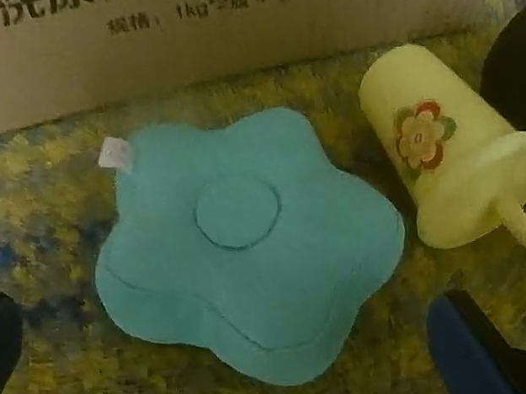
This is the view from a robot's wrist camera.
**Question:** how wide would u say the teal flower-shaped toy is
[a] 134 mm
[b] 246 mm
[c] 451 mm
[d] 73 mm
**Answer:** d

